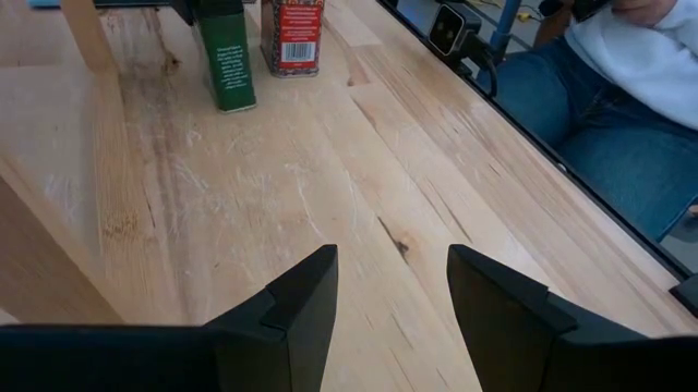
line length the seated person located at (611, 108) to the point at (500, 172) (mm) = 422
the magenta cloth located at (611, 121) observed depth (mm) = not in view
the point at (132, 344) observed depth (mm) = 35
